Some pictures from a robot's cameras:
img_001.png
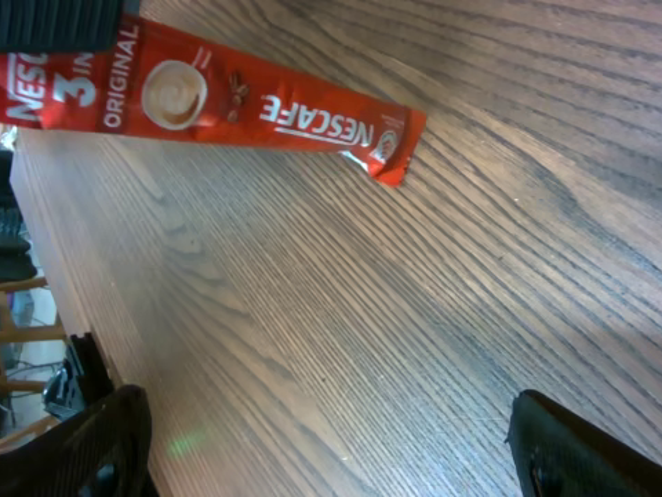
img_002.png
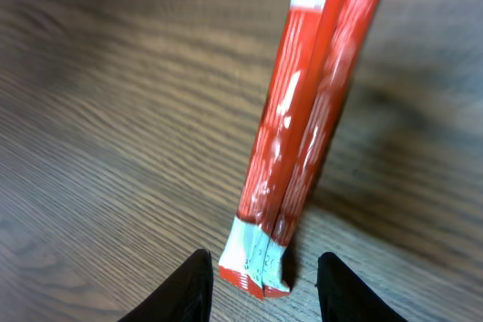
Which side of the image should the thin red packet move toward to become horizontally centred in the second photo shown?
Left.
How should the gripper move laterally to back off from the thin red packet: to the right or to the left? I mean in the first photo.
Right.
